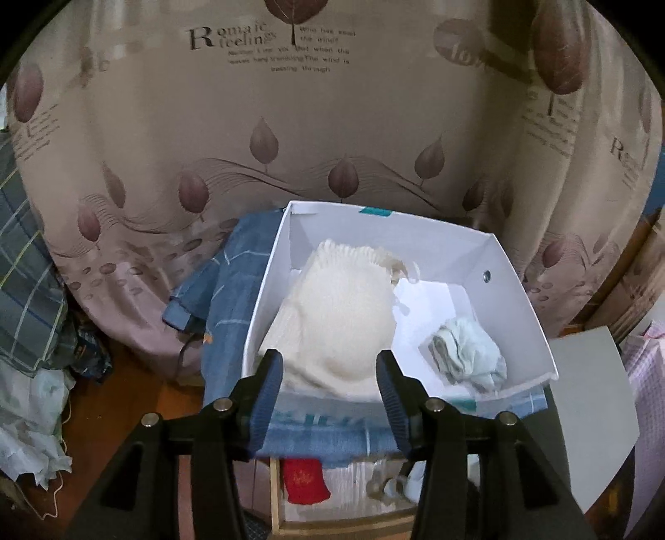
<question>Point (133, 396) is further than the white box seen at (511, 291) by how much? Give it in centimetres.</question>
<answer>34.8cm</answer>
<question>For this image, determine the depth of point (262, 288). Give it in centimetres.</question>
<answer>20.3cm</answer>
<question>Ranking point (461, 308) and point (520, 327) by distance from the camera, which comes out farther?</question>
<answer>point (461, 308)</answer>
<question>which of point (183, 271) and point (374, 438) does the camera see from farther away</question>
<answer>point (183, 271)</answer>
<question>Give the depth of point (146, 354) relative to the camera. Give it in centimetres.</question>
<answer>51.4cm</answer>
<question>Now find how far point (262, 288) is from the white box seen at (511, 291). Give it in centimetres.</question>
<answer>29.4cm</answer>
